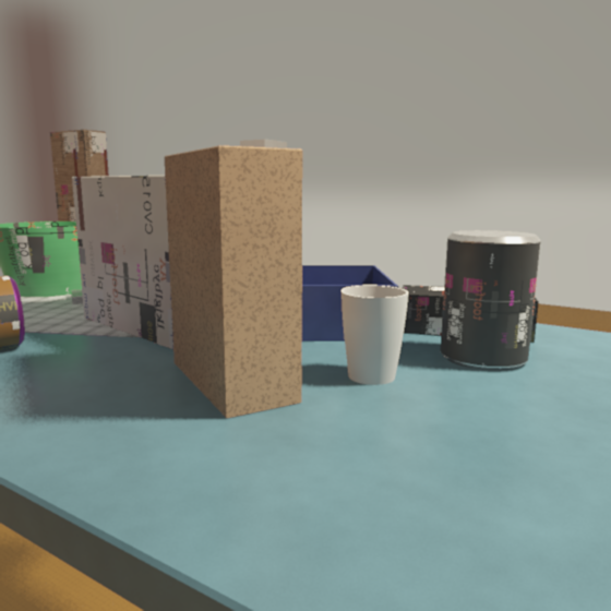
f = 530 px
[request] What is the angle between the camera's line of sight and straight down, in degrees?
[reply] 77
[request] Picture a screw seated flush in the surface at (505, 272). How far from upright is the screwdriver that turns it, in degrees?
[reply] 90
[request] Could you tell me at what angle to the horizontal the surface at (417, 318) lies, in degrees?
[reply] 90
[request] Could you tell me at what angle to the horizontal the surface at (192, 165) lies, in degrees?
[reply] 90
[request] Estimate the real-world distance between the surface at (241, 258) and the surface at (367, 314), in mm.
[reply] 110
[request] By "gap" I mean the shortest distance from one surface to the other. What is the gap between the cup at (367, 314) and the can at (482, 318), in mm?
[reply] 53
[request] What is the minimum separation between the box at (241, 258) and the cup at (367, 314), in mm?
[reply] 50
